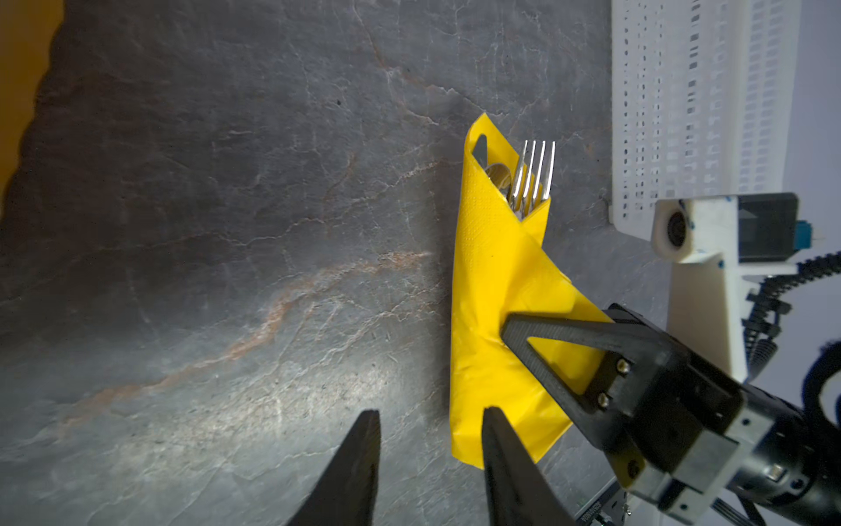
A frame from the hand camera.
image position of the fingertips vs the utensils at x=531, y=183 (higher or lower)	lower
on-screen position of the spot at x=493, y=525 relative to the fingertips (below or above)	below
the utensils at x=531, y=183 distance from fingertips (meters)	0.153
